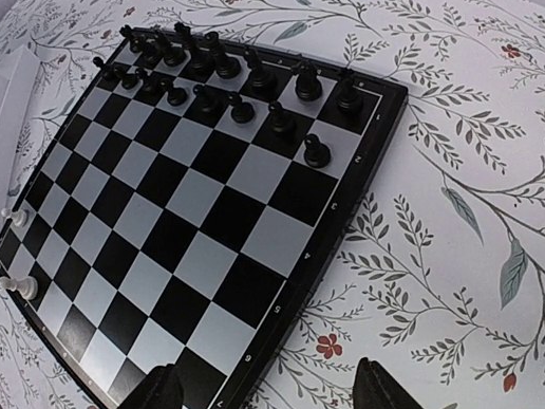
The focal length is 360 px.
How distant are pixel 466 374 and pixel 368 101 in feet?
0.564

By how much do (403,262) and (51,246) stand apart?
25.9 cm

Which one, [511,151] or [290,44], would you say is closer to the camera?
[511,151]

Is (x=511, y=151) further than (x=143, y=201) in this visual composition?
No

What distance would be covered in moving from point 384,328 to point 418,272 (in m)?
0.036

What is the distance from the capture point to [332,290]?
0.200m

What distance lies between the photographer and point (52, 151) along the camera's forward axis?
292 mm

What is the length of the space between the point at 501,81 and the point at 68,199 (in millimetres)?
345

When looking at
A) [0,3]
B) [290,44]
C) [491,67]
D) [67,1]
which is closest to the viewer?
[491,67]

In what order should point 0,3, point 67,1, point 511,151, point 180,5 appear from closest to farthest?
1. point 511,151
2. point 180,5
3. point 67,1
4. point 0,3

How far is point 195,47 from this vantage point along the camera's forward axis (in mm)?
248

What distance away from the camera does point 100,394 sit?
0.197 metres

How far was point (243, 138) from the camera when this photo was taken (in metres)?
0.232

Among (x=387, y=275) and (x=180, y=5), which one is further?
(x=180, y=5)

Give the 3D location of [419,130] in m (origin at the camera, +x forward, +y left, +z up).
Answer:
(0.218, -0.096, 0.047)

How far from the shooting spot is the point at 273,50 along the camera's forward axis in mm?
254

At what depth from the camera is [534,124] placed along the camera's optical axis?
19.5 cm

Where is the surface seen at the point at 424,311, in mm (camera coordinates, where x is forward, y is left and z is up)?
(181, -84, -59)

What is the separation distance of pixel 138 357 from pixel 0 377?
0.191m

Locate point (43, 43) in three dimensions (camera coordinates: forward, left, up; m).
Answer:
(0.421, 0.337, 0.237)

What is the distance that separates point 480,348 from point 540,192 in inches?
3.96

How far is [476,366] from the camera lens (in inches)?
6.35

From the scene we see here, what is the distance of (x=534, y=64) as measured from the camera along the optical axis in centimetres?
20.7
